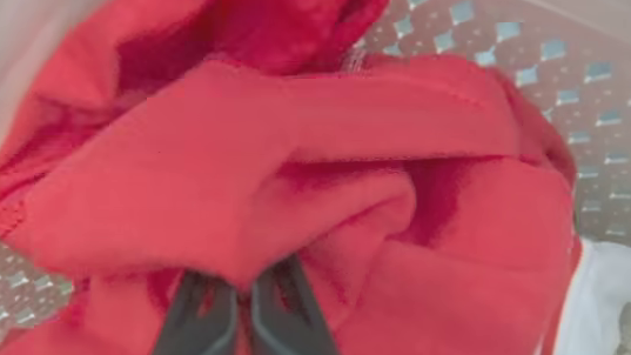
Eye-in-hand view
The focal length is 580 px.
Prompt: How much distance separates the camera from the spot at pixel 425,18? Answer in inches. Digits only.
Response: 6.5

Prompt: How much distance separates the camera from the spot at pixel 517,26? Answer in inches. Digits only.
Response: 6.1

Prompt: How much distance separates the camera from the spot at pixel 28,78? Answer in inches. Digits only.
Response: 5.8

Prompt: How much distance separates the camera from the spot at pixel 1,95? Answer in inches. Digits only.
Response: 5.6

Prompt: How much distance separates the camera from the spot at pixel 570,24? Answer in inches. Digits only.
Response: 5.8

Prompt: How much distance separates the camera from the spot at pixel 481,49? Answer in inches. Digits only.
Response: 6.6

